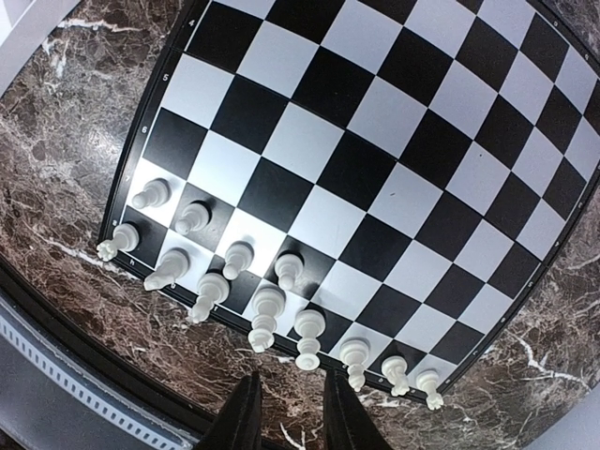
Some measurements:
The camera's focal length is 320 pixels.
Between the spot at pixel (199,403) and the spot at pixel (82,213), the one that comes first in depth is the spot at pixel (82,213).
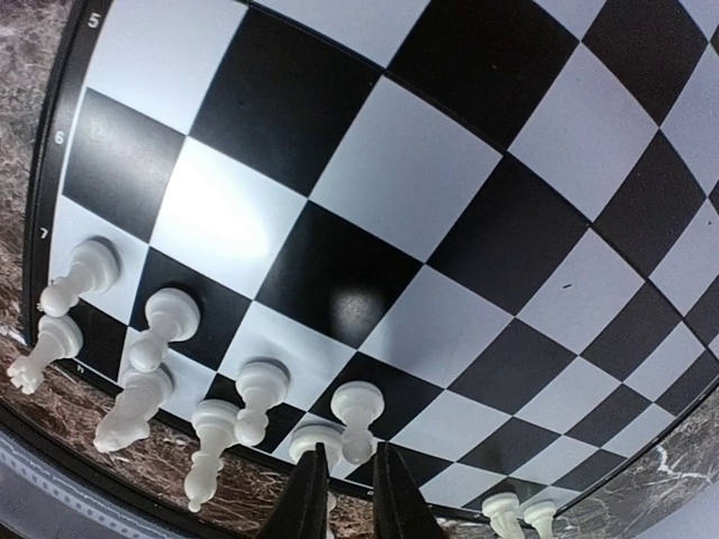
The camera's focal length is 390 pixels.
Between the spot at pixel (253,498) and the spot at pixel (126,409), the one that comes first in depth is the spot at pixel (126,409).
